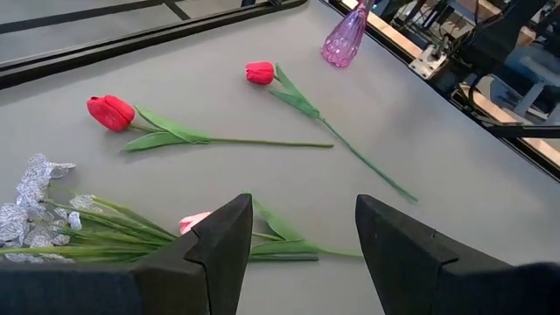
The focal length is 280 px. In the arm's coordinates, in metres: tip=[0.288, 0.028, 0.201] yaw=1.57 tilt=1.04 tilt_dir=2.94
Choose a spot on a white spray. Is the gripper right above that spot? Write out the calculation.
White spray: pixel (35, 210)
Where the gripper would land: (222, 309)
Error right in the picture: about -0.186 m
Error up in the picture: about 0.071 m
Picture right, in the arm's axes = (cos(yaw), sin(yaw)) = (cos(1.57), sin(1.57)) = (0.001, 1.000)
Picture up, in the arm's axes = (-sin(yaw), cos(yaw)) = (-1.000, 0.001)
Move = error right * picture right + error up * picture up = -0.186 * (0.001, 1.000) + 0.071 * (-1.000, 0.001) = (-0.071, -0.186) m
Goal = tip + move = (0.288, 0.028) + (-0.071, -0.186) = (0.217, -0.158) m
Length of the move = sqrt((-0.071)^2 + (-0.186)^2) = 0.199 m
Lined up (within 0.02 m)? 0.199 >= 0.02, so no
